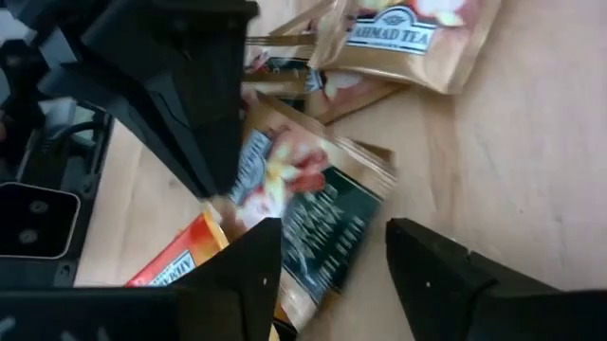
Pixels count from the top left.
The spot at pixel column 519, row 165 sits 0.084 meters from the camera.
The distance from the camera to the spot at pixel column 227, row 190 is 0.130 meters.
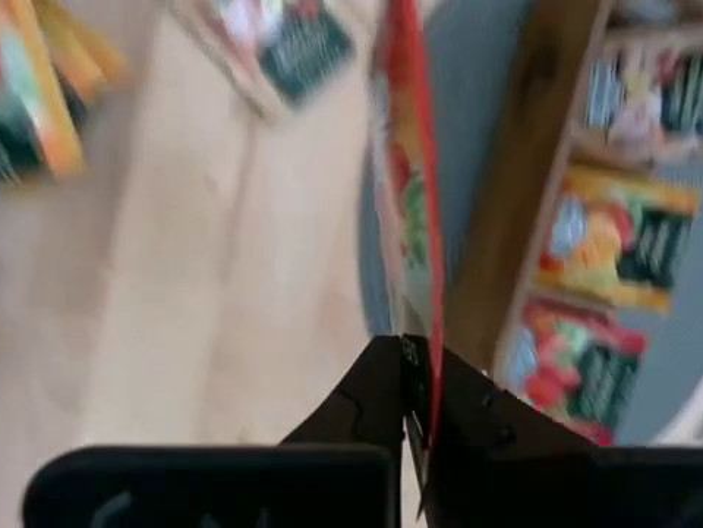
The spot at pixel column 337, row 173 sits 0.225 meters from the camera.
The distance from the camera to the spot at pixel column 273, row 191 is 0.212 meters.
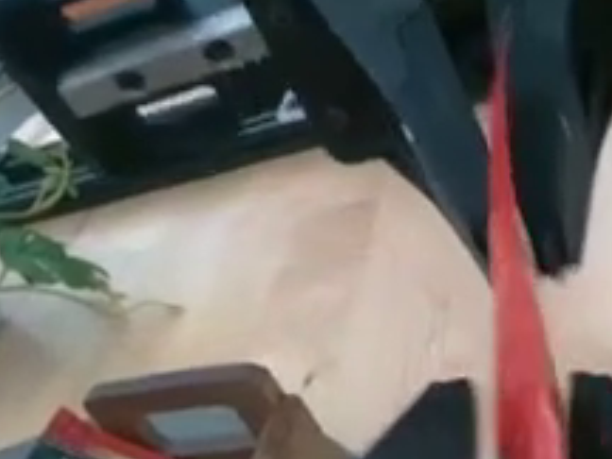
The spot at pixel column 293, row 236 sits 0.487 meters from the camera.
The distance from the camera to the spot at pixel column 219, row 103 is 0.205 meters.
